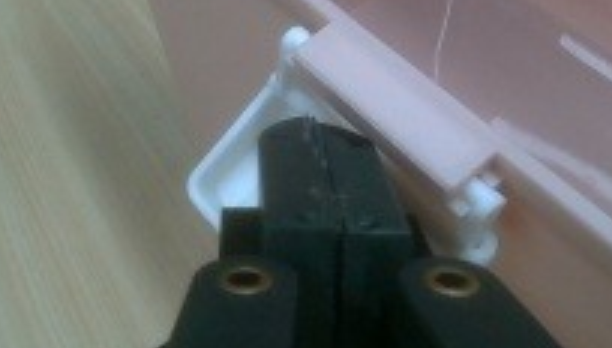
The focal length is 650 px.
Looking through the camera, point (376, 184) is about 3.3 in away.
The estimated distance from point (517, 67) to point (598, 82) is 1.1 in.
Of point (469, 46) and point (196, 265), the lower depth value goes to point (196, 265).
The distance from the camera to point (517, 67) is 9.9 in.
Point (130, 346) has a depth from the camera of 7.9 in.
